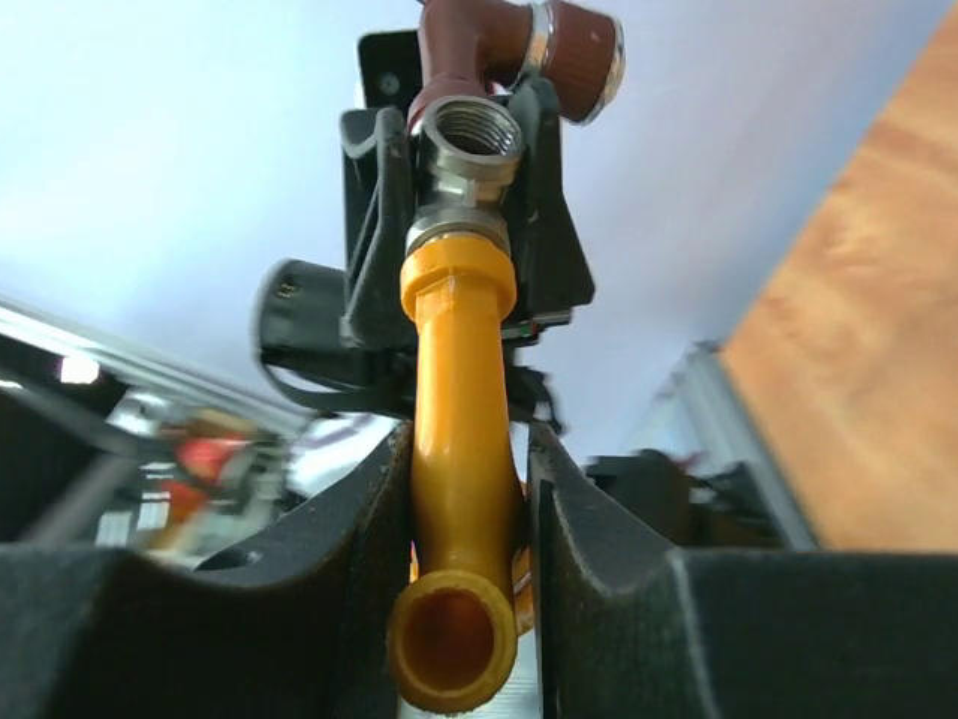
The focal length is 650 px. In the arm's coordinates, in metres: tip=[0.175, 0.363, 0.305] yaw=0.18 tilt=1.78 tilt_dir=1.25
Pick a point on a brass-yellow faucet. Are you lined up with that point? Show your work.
Brass-yellow faucet: pixel (463, 390)
Where the gripper would land if lowered vertically: right of the picture
Gap right in the picture ≈ 0.013 m (as if seen from straight overhead; perspective puts the point's pixel left of the landing spot)
Gap up in the picture ≈ -0.008 m
Picture right, in the arm's axes = (cos(yaw), sin(yaw)) = (cos(0.18), sin(0.18)) = (0.984, 0.179)
Picture up, in the arm's axes = (-sin(yaw), cos(yaw)) = (-0.179, 0.984)
Move = gap right · picture right + gap up · picture up = 0.013 · (0.984, 0.179) + (-0.008) · (-0.179, 0.984) = (0.014, -0.006) m
Target = tip + move = (0.175, 0.363) + (0.014, -0.006) = (0.189, 0.357) m
Distance to move = √(0.014² + (-0.006)²) = 0.015 m
Lined up (within 0.02 m)? 0.015 < 0.02, so yes
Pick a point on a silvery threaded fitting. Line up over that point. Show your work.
Silvery threaded fitting: pixel (469, 149)
Where the gripper would land if lowered vertically: right of the picture
Gap right in the picture ≈ 0.057 m (as if seen from straight overhead; perspective puts the point's pixel left of the landing spot)
Gap up in the picture ≈ 0.044 m
Picture right, in the arm's axes = (cos(yaw), sin(yaw)) = (cos(0.18), sin(0.18)) = (0.984, 0.179)
Picture up, in the arm's axes = (-sin(yaw), cos(yaw)) = (-0.179, 0.984)
Move = gap right · picture right + gap up · picture up = 0.057 · (0.984, 0.179) + 0.044 · (-0.179, 0.984) = (0.048, 0.053) m
Target = tip + move = (0.175, 0.363) + (0.048, 0.053) = (0.223, 0.416) m
Distance to move = √(0.048² + 0.053²) = 0.072 m
Lined up before the move (within 0.02 m)? 0.072 ≥ 0.02, so no
